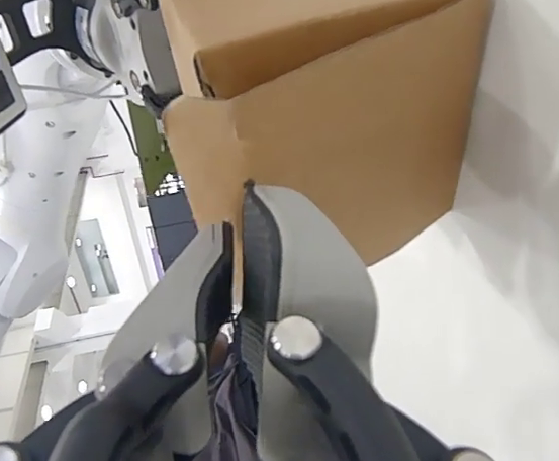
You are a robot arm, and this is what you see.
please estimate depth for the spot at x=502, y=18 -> Around 12.9cm.
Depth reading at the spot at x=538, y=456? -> Around 16.1cm.
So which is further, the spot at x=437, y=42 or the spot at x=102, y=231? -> The spot at x=102, y=231.
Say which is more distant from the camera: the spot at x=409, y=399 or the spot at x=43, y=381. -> The spot at x=43, y=381.
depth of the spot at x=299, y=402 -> Around 8.0cm.
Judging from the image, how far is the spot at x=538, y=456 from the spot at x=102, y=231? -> Around 659.2cm.
